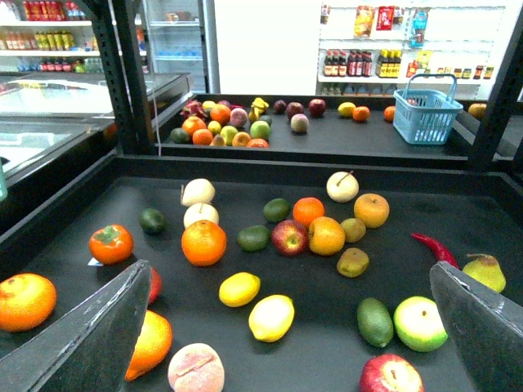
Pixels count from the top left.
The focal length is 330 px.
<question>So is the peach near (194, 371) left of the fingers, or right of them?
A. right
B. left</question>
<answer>B</answer>
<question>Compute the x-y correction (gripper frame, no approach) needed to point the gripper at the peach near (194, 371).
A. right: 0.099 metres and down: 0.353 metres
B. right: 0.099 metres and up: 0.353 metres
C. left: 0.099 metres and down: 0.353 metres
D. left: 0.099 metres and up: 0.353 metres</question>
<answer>C</answer>
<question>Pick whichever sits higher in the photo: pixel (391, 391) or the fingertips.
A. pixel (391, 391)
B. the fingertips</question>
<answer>B</answer>
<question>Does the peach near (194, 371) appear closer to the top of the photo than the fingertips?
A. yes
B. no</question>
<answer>B</answer>
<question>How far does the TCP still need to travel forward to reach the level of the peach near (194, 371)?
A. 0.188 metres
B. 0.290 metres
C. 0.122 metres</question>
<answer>A</answer>
